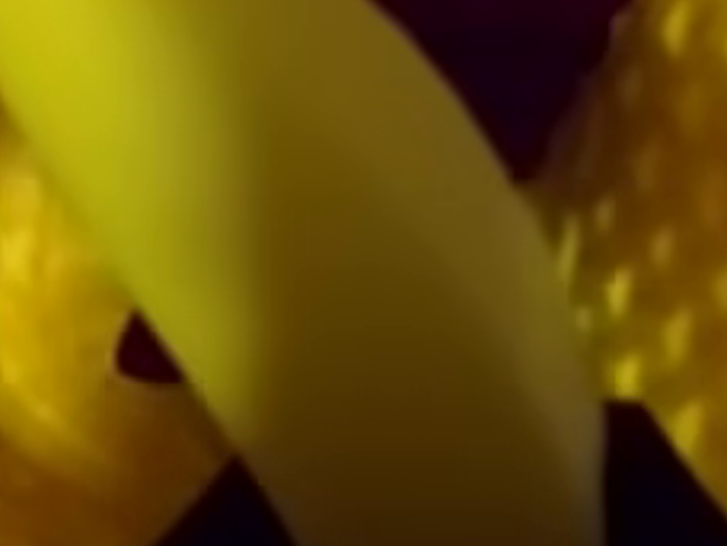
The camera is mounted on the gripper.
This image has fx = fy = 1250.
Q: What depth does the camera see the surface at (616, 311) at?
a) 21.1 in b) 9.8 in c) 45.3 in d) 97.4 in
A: b
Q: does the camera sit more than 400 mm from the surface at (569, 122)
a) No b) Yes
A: a
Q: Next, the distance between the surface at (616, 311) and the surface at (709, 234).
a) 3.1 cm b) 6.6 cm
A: a
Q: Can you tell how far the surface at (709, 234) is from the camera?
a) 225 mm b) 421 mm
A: a
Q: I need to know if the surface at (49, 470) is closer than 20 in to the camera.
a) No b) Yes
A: b
